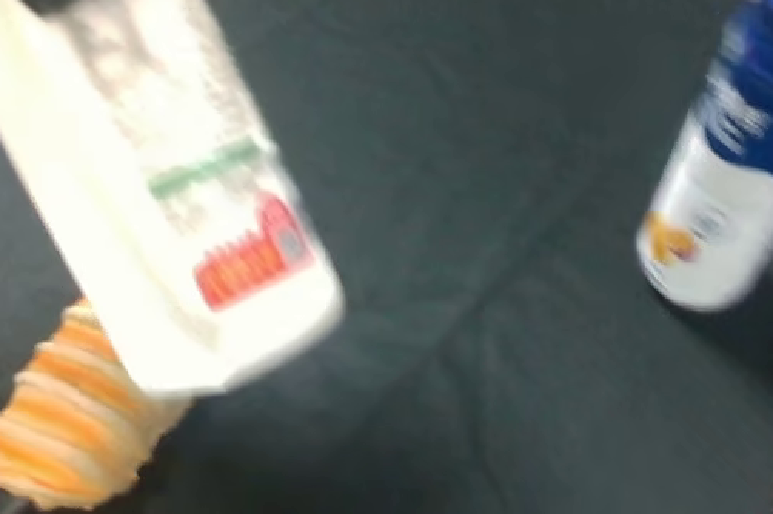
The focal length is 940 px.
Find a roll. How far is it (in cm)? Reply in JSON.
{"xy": [66, 423], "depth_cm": 36.2}
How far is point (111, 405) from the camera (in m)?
0.366
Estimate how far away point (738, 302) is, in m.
0.438
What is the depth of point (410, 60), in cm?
51.1
